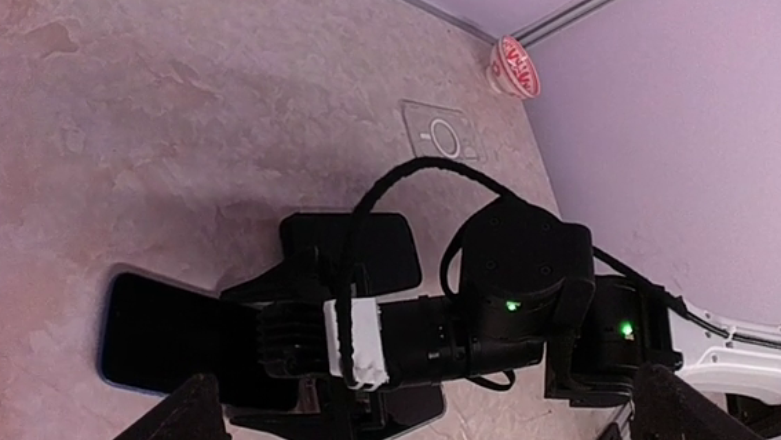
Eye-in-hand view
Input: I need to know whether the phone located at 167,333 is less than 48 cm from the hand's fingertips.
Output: Yes.
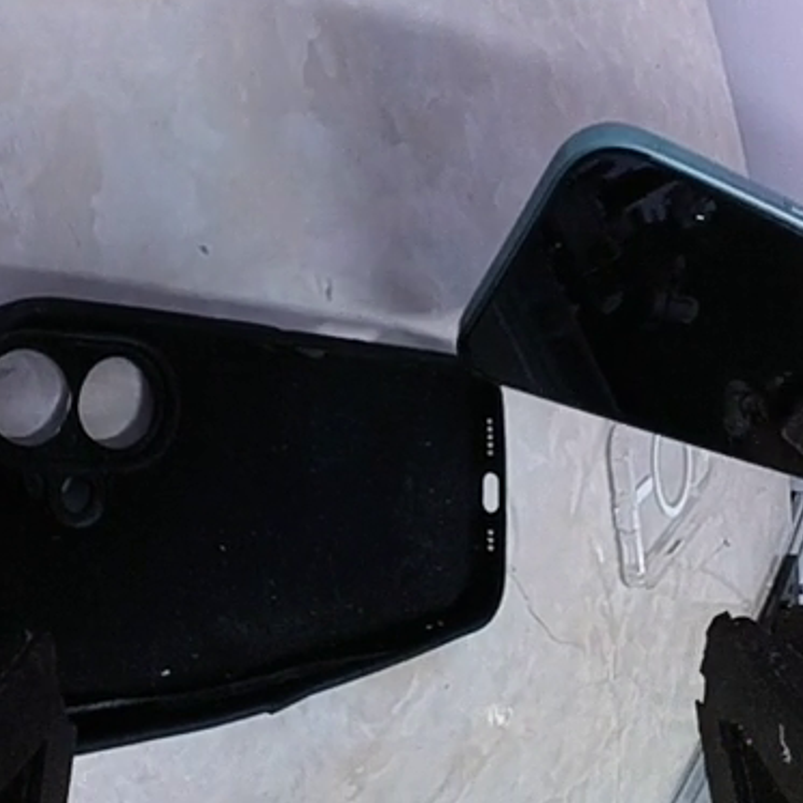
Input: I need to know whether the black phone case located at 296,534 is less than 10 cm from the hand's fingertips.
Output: Yes.
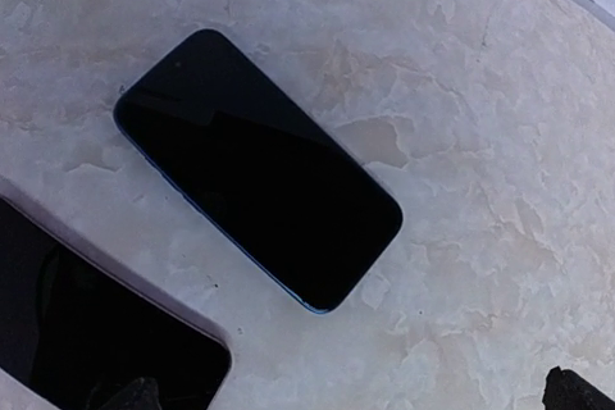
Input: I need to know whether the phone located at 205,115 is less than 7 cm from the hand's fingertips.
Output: No.
